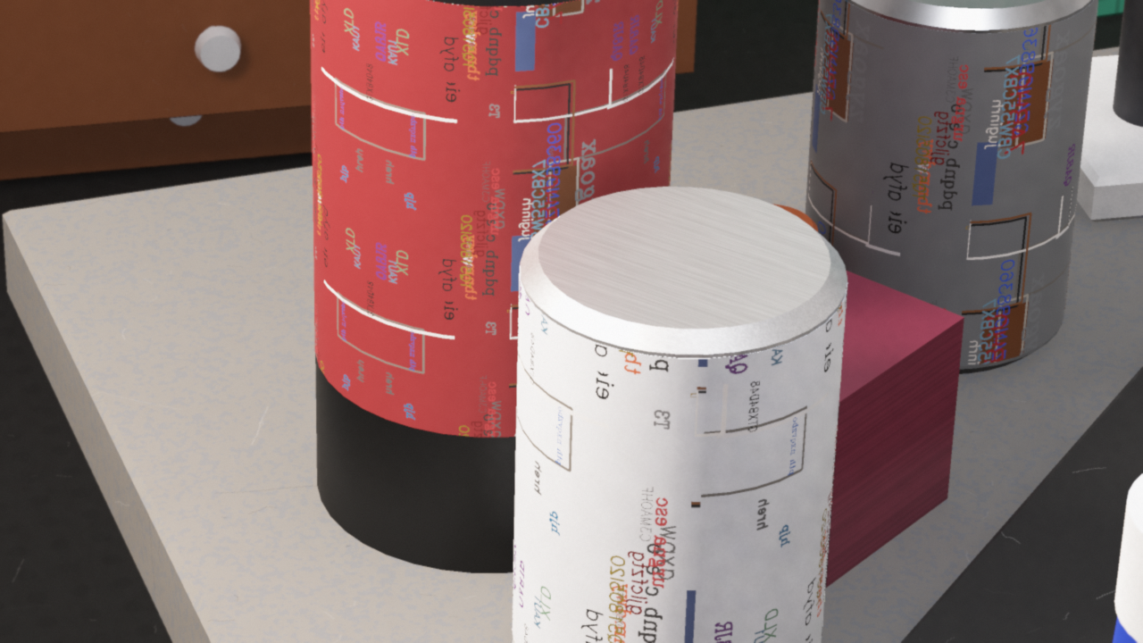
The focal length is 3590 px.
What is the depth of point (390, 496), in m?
0.89
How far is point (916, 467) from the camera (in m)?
0.91
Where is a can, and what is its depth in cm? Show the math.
Position in the image: (676, 421)
Opposite edges: (517, 413), (837, 419)
Span in the image = √((837 − 517)² + (419 − 413)²) = 320 px
Physical span ≈ 7.3 cm
Distance from the camera = focal length × physical span / span in the image = 3590 × 7.3 / 320 = 81.9 cm
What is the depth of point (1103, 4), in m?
2.64
